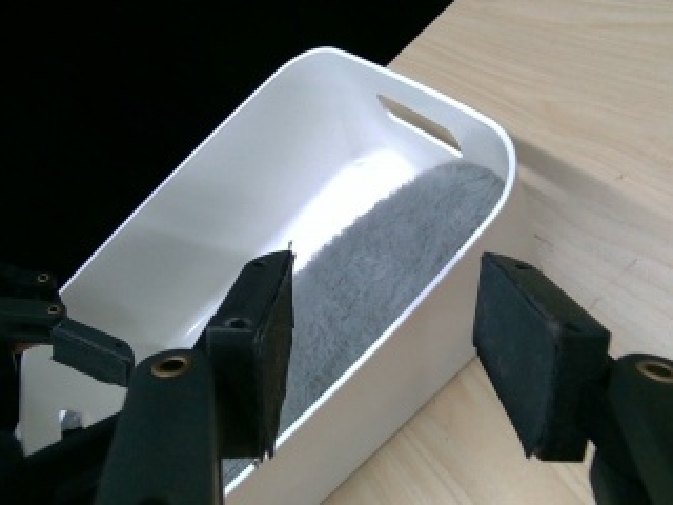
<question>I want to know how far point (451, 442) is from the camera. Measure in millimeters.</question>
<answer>223 mm</answer>
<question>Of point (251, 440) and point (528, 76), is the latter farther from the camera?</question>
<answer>yes</answer>
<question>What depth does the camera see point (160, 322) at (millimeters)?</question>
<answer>342 mm</answer>
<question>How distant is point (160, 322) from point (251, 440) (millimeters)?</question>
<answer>291 mm</answer>
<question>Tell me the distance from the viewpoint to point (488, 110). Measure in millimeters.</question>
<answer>316 mm</answer>
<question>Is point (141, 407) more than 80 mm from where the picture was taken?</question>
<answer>no</answer>
